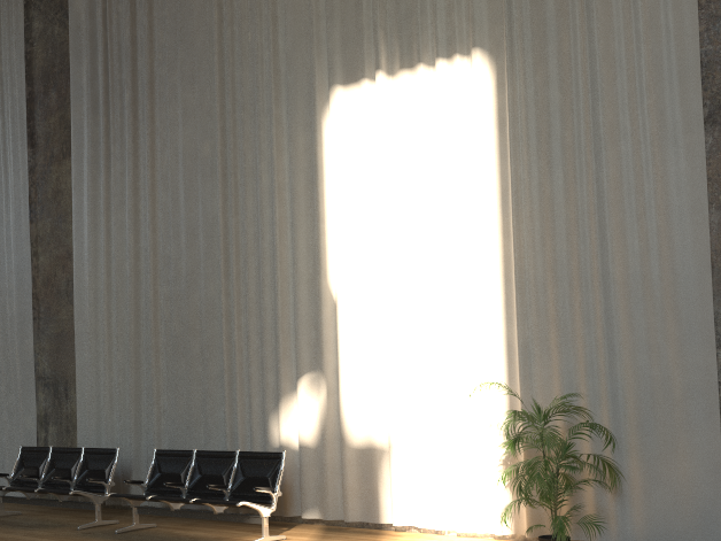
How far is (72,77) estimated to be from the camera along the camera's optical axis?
12.8 m

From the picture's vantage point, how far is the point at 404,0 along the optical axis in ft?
32.6

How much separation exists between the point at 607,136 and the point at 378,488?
152 inches

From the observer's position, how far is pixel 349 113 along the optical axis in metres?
10.2

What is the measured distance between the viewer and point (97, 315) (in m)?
12.3

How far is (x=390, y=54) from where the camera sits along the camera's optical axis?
1004cm

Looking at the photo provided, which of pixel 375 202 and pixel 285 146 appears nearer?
pixel 375 202

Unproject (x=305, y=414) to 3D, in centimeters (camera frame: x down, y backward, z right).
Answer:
(147, -1026, -56)

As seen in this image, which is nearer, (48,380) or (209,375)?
(209,375)

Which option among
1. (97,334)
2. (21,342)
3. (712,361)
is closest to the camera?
(712,361)

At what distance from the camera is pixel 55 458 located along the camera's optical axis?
11423 mm

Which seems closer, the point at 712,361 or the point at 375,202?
the point at 712,361

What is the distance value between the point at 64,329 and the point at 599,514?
7.46 metres

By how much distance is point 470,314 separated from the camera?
9.27 meters

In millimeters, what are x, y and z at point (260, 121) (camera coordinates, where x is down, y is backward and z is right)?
(-1584, -10879, -1079)

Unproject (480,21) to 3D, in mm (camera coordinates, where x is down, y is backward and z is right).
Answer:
(-2230, -9448, 1065)

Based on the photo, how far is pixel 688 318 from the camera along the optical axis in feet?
26.8

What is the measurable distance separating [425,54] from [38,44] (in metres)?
6.29

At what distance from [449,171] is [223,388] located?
140 inches

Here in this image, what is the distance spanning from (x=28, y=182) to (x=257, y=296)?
173 inches

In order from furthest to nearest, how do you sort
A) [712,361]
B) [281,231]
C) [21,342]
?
[21,342] → [281,231] → [712,361]

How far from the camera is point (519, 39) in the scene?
923cm

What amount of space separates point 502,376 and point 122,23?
6615mm
